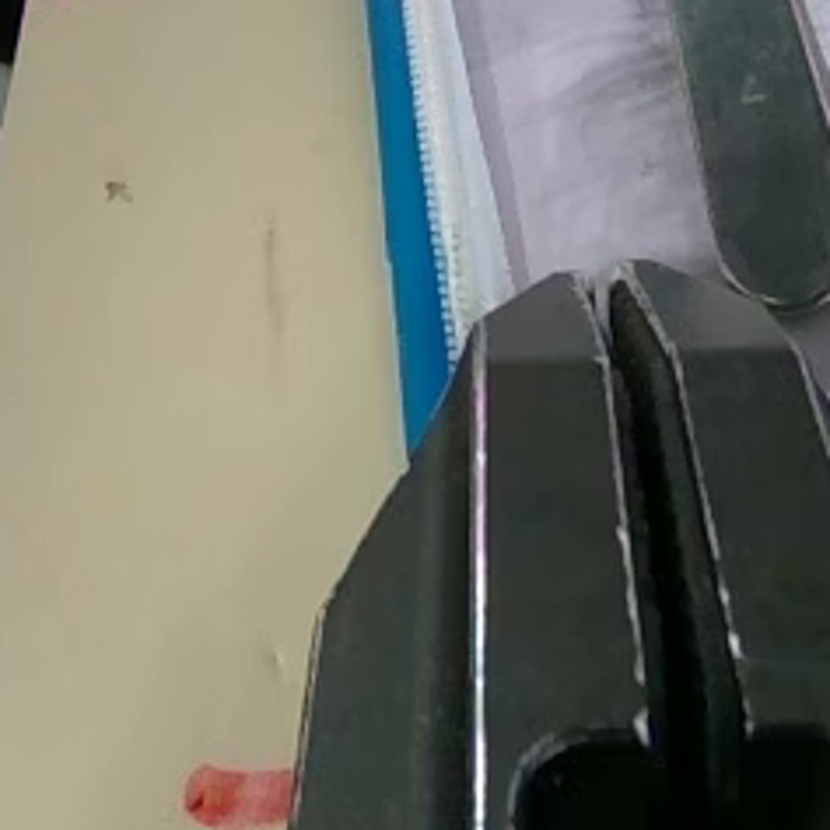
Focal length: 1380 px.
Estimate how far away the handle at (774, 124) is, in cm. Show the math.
Real span ~ 1.0 cm
Opposite edges: (699, 147), (823, 111)
Span in pixels = sqrt((823 - 699)**2 + (147 - 111)**2) = 129 px
Distance from the camera = focal length * real span / span in pixels = 1380 * 1.0 / 129 = 10.7 cm
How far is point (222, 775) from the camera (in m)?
0.098
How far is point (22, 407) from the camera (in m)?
0.120
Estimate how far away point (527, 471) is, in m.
0.069
